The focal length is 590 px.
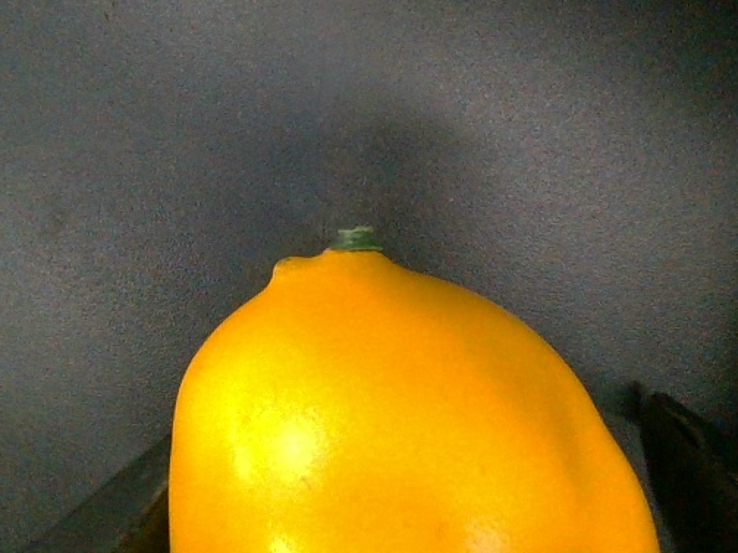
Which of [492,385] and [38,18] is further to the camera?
[38,18]

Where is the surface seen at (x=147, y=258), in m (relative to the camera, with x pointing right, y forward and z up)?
(-0.039, 0.104, 0.003)

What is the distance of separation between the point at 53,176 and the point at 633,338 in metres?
0.105

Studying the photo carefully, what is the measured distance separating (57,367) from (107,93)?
50 mm

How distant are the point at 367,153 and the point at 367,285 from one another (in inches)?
1.42

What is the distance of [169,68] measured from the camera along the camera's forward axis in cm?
9.8

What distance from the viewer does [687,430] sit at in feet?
0.277

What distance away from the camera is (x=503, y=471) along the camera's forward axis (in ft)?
0.197

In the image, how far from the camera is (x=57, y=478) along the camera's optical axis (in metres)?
0.112

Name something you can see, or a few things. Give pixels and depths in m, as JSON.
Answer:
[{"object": "mango", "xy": [413, 506], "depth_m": 0.059}]

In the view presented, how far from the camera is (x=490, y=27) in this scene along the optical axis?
95mm

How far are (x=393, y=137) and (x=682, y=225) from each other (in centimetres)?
5.2

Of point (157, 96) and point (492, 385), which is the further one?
point (157, 96)

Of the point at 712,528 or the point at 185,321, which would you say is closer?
the point at 712,528

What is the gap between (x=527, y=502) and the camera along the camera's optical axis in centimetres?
6.0

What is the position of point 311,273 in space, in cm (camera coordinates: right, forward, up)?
(-0.7, 7.3, 0.0)

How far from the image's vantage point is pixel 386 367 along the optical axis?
0.209 ft

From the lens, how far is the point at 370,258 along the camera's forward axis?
7.4 cm
